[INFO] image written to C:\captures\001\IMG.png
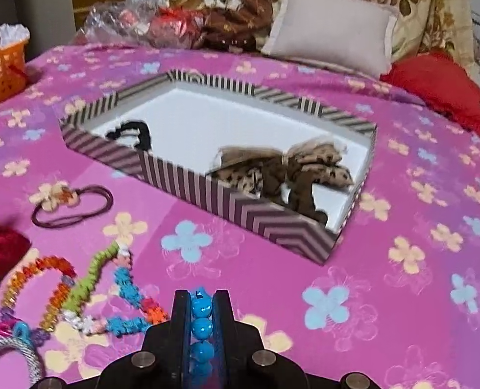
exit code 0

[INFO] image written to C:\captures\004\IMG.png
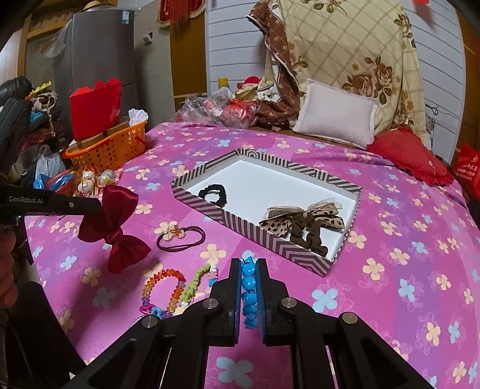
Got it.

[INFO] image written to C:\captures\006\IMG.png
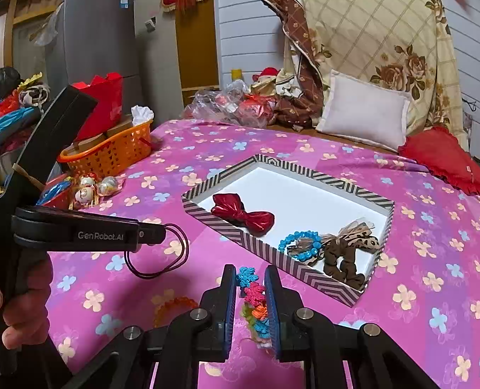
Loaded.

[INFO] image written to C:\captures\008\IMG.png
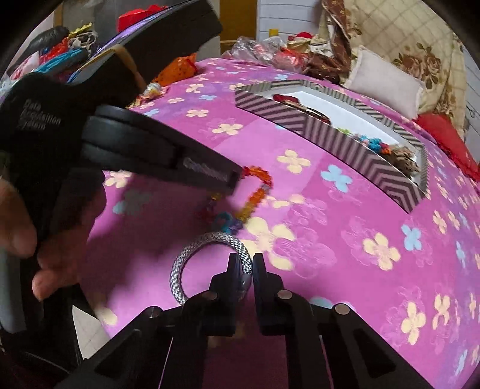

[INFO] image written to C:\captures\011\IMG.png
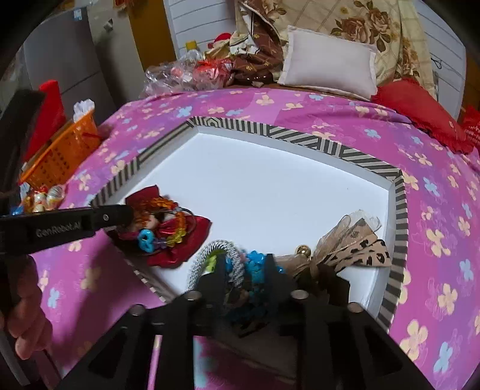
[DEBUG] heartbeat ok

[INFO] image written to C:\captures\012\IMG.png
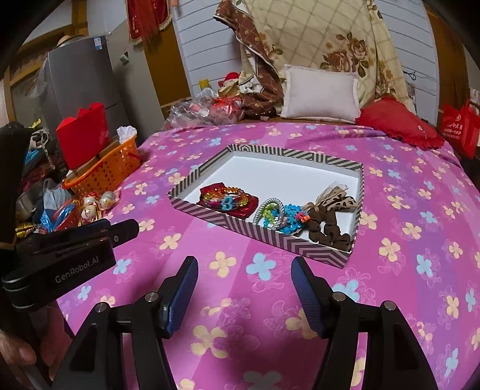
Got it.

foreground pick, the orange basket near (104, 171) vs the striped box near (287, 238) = the striped box
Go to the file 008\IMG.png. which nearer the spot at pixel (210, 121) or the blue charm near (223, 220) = the blue charm near (223, 220)
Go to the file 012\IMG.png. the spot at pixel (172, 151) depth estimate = 63.1 cm
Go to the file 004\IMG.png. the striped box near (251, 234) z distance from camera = 28.6 cm
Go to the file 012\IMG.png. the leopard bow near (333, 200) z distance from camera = 26.3 cm
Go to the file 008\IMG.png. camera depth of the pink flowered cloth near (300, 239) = 14.1 cm
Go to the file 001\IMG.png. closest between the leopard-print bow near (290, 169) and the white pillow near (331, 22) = the leopard-print bow
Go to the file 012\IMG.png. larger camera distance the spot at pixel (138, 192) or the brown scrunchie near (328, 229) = the spot at pixel (138, 192)
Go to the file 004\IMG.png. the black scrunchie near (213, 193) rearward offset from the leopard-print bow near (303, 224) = 12.8 cm
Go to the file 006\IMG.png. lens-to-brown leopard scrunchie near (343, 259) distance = 26.2 cm
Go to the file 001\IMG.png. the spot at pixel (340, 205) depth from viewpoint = 28.0 cm
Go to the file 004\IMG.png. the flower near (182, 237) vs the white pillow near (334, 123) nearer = the flower
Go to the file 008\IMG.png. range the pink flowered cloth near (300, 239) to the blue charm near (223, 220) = 6.3 cm
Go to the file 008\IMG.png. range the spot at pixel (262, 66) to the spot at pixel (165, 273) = 89.7 cm
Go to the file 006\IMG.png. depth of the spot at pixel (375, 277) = 25.0 cm
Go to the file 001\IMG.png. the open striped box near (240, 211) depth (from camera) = 23.5 cm
